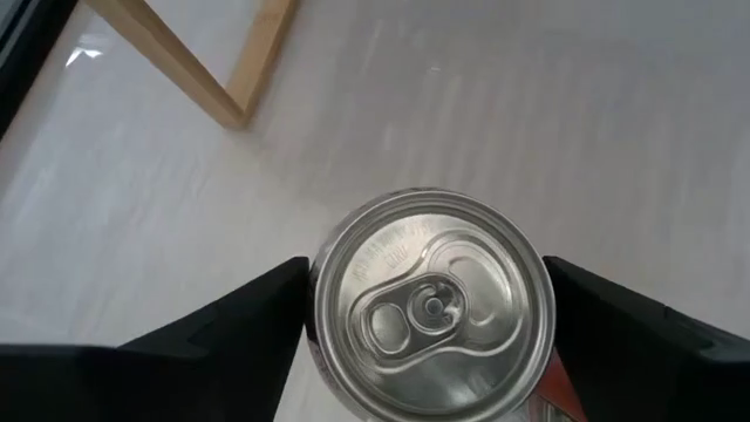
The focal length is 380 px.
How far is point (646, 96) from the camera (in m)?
0.214
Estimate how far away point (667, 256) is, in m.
0.196
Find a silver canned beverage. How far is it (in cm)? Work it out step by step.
Location: (430, 321)
Edge pixels: (312, 304), (553, 304)
Size in the image = 553 - 312 = 241 px
Real size ≈ 5.5 cm
Distance = focal length * real size / size in the image = 380 * 5.5 / 241 = 8.7 cm
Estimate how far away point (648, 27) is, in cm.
22.2
